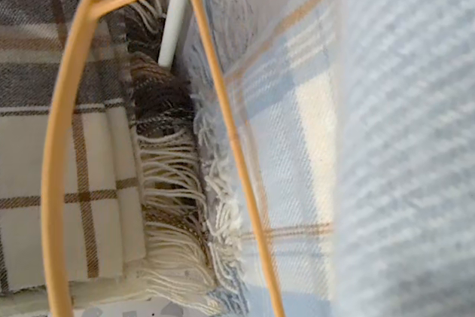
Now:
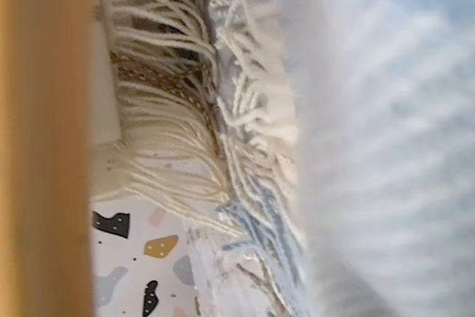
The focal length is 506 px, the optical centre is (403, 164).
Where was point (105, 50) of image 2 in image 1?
[138, 204]
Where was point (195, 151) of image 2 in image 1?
[192, 263]
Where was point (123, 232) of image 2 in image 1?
out of view
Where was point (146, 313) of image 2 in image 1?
out of view
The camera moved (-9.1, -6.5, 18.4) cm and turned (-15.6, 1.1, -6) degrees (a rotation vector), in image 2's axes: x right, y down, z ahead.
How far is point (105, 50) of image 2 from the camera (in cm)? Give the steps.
Match in image 1: (138, 204)
Lens distortion: small, but non-square pixels can throw off triangulation
Depth ~ 31.1 cm
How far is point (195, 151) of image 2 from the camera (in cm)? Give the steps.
Match in image 1: (192, 263)
Lens distortion: small, but non-square pixels can throw off triangulation
Depth ~ 35.1 cm
